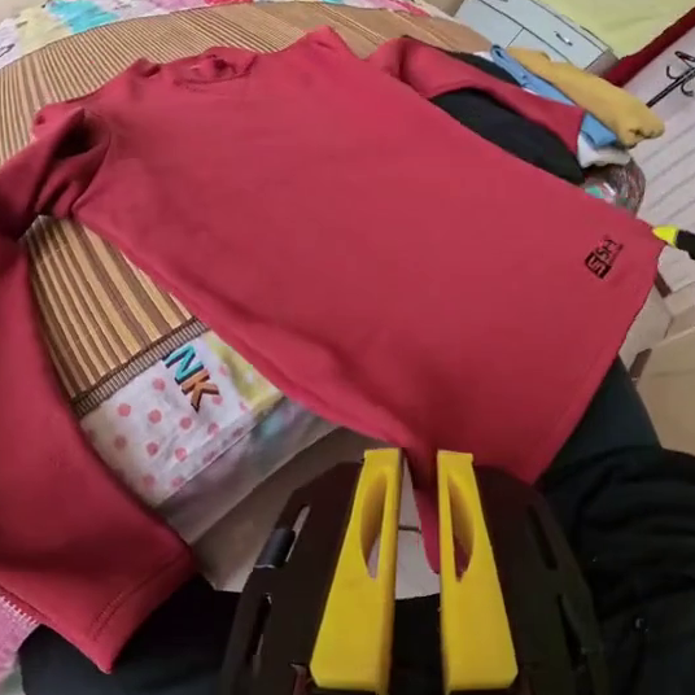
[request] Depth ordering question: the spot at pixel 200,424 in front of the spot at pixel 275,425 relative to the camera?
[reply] Yes
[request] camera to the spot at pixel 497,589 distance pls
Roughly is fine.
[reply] 6 centimeters
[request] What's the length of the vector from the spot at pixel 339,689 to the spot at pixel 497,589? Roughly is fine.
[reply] 4 centimeters
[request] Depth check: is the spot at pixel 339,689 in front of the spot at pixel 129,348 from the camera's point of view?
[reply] Yes
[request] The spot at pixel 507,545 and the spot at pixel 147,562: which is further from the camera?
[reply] The spot at pixel 147,562
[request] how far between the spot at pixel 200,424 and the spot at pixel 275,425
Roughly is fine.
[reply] 9 centimeters
